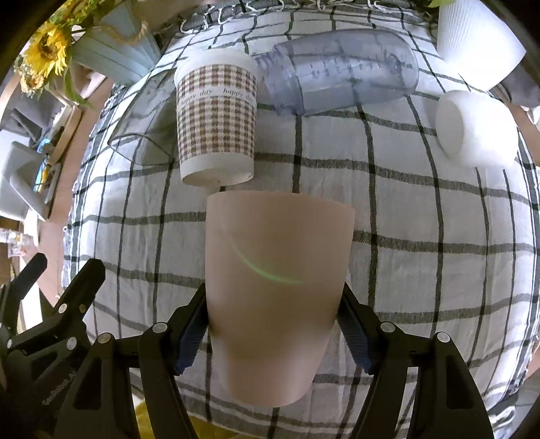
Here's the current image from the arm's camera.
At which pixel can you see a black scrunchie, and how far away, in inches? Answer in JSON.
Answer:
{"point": null, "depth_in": null}
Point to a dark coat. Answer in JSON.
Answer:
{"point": null}
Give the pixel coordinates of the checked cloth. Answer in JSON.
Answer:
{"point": [422, 270]}
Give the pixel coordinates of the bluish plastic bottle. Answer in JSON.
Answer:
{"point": [338, 81]}
